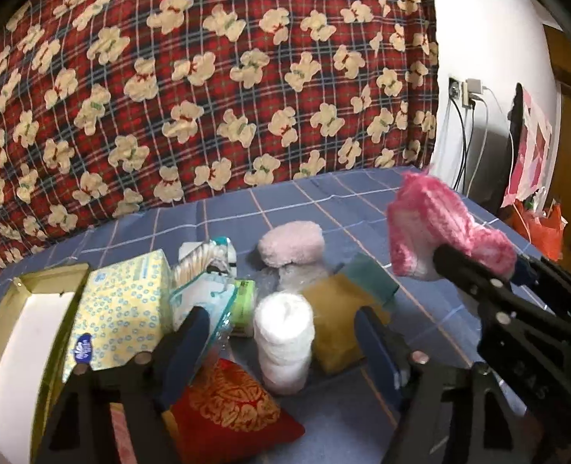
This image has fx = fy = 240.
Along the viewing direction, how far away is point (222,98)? Somewhere near 35 centimeters.
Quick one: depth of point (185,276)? That's 17 centimeters.
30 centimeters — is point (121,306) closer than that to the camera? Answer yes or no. Yes.
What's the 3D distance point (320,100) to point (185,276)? Best guess: 41 centimeters.
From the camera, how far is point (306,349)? 12 centimeters, roughly.
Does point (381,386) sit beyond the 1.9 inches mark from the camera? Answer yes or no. Yes.
